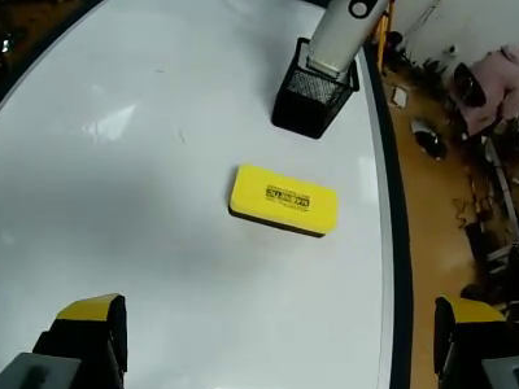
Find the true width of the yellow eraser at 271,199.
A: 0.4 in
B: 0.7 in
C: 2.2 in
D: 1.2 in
C
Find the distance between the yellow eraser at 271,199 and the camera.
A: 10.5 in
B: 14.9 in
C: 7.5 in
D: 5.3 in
A
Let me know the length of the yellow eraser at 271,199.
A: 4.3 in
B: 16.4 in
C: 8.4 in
A
